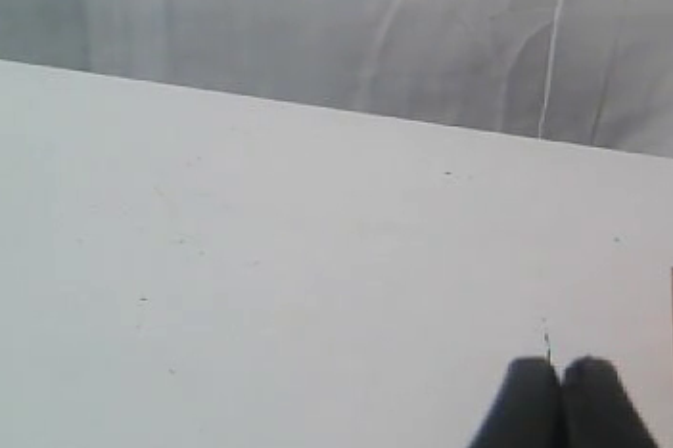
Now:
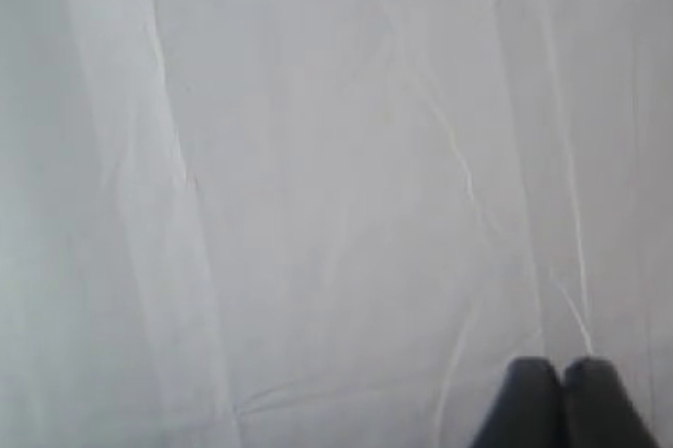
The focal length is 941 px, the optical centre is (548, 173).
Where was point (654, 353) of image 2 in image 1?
[626, 22]
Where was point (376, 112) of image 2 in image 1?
out of view
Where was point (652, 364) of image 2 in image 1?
[621, 33]
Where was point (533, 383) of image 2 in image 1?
on the gripper
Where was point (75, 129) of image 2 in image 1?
out of view
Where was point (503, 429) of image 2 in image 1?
on the gripper
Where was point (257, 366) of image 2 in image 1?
out of view
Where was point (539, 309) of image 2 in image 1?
out of view
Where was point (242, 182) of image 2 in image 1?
out of view
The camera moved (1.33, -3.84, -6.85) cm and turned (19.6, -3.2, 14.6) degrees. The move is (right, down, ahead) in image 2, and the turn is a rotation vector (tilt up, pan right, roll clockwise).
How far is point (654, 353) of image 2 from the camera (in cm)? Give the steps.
In image 1: (626, 22)
Lens distortion: small
With the camera's turn undone = (626, 22) rotated by (-19.6, 3.2, -14.6) degrees = (680, 322)
Shift in y = 322 - 353 = -31 px
Pixels from centre = 322 - 173 = 149 px
Depth = (focal length · move down - pixels from centre · move ahead) / shift = (941 · (-3.84) - 149 · (-6.85)) / (-31) = (-3613.44 - (-1020.65)) / (-31) = -2592.79 / (-31) = 83.6 cm
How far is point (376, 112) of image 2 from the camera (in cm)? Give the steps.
In image 1: out of view, so can't triangulate
Depth ≈ 78.8 cm
